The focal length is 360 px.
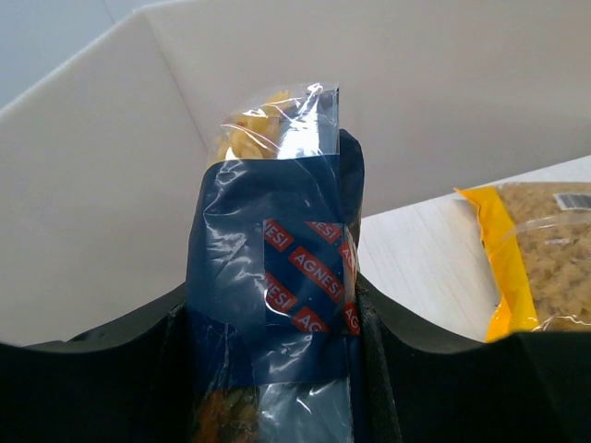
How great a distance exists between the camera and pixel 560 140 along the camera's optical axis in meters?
0.408

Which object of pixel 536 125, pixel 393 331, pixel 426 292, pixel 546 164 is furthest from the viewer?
pixel 546 164

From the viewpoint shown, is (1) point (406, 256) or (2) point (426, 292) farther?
(1) point (406, 256)

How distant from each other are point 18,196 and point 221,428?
31.0 centimetres

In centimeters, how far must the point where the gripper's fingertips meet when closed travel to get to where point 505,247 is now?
21.4

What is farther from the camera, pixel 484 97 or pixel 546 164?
pixel 546 164

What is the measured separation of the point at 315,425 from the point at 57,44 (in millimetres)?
536

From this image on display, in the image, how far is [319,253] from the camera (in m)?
0.089

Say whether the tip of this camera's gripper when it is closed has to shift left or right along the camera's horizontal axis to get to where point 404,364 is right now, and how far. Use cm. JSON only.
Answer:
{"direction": "right", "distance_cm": 2.3}

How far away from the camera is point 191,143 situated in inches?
20.42

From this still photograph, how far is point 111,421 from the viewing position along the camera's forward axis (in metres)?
0.061

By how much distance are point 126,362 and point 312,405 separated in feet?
0.131

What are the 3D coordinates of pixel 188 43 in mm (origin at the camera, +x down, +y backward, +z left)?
(-223, -443, 131)

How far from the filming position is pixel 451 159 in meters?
0.463

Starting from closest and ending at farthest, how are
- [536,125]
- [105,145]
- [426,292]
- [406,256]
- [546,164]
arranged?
[426,292]
[406,256]
[105,145]
[536,125]
[546,164]

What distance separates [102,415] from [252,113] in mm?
85

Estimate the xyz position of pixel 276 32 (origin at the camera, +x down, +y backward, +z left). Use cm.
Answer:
(-21.9, -41.1, 2.1)

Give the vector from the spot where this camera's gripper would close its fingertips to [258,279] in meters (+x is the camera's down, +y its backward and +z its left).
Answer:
(-0.004, 0.064, 0.003)

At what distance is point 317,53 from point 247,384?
0.409m

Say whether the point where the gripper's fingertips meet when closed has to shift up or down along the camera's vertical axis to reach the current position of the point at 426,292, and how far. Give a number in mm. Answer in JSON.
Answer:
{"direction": "down", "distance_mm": 43}

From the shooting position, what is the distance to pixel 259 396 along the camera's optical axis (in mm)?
77

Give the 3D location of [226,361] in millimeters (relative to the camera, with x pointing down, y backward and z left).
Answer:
(31, -81, 15)

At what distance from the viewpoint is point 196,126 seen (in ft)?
1.731

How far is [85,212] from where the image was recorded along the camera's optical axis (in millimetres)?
356

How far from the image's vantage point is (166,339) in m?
0.079

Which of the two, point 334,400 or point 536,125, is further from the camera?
point 536,125

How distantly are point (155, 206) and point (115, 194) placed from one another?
6.6 cm
